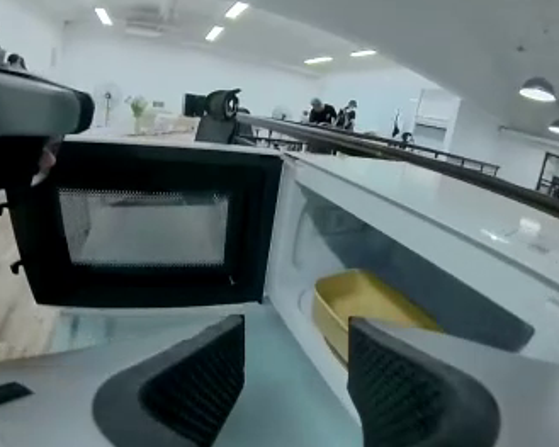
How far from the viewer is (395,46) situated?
8.664 ft

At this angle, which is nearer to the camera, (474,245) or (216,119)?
(474,245)

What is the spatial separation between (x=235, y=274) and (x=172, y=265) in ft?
0.301

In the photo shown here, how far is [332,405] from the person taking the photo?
27.1 centimetres

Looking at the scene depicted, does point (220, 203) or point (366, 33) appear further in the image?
point (366, 33)

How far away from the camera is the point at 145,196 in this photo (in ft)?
0.958

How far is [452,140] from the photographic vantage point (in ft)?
14.863

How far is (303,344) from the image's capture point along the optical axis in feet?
1.118

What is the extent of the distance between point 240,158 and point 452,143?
5.856 metres

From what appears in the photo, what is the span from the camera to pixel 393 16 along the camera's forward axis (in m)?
2.355

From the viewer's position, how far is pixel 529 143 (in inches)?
174.57

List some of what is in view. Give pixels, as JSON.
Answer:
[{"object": "container", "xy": [378, 306]}]

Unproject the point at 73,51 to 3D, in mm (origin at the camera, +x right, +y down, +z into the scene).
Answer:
(-4768, -3689, 4193)

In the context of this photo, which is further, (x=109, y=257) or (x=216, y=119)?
(x=216, y=119)

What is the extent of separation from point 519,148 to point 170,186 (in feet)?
25.305

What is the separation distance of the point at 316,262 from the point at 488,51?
5.262 meters

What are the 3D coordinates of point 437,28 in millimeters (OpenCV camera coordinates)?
(2174, -2658, 2546)

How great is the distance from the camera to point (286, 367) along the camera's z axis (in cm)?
31.6
